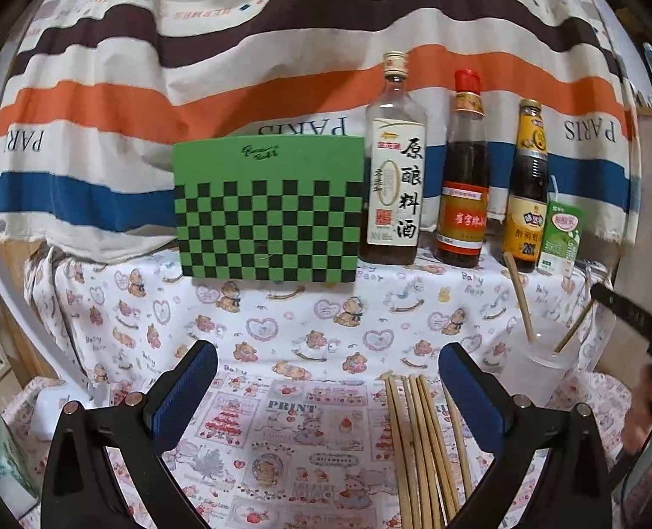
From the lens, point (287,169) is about 21 cm away.
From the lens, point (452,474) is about 16 cm away.
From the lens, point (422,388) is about 29 cm away.
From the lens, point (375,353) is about 30 cm away.
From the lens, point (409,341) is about 29 cm away.
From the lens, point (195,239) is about 23 cm away.
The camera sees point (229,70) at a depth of 22 cm.
